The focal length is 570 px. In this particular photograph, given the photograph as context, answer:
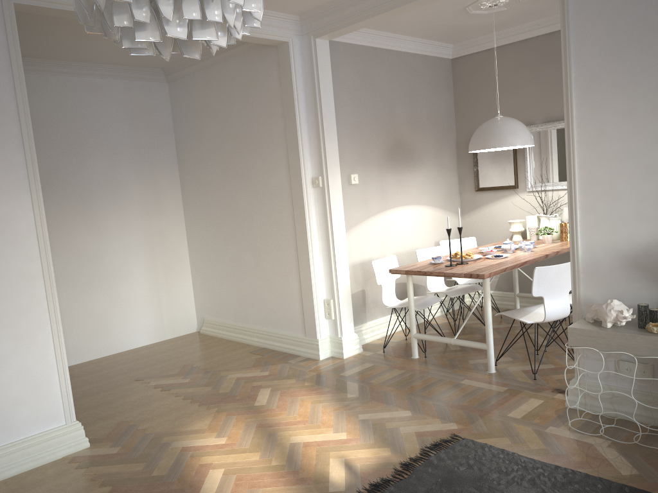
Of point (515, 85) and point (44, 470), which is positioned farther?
point (515, 85)

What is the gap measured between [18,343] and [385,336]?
3.14m

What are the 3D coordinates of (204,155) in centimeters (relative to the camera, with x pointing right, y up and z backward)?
(-124, 100, -568)

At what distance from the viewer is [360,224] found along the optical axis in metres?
5.16

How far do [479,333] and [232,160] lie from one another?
9.12ft

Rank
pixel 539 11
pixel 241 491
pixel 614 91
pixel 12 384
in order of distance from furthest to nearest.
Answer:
1. pixel 539 11
2. pixel 12 384
3. pixel 614 91
4. pixel 241 491

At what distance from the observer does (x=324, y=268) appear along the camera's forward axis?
483 centimetres

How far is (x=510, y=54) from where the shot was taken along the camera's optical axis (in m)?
5.60

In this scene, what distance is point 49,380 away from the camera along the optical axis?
3.35 meters

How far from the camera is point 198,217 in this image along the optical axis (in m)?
5.91

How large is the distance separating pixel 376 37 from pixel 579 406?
3556 millimetres

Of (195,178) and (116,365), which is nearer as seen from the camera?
(116,365)

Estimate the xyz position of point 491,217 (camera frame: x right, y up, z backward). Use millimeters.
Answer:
(1711, 403, -6010)

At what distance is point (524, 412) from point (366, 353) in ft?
5.59

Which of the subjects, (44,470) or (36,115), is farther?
(36,115)

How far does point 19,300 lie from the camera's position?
3.23m

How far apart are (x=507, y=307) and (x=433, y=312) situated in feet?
2.64

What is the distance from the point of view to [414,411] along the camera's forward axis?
355 centimetres

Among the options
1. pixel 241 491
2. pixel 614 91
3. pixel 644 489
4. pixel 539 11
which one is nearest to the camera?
pixel 644 489

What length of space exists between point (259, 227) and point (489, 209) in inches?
97.6

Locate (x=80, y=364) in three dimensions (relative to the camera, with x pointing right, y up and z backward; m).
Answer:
(-2.34, -1.03, -5.34)

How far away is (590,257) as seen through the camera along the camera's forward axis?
3.22 metres

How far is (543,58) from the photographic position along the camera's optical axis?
5.37 m
